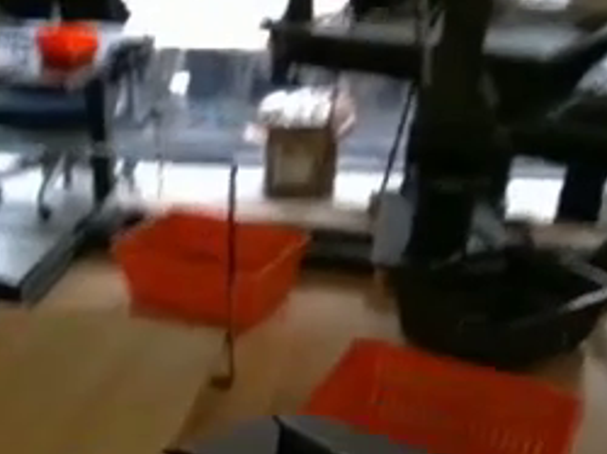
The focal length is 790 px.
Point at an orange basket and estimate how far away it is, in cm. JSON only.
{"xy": [481, 416], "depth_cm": 52.7}
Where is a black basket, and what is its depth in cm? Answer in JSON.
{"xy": [462, 321], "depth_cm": 60.3}
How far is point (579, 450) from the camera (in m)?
0.530
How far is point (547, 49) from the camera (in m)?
1.045
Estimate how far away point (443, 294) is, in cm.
70.4
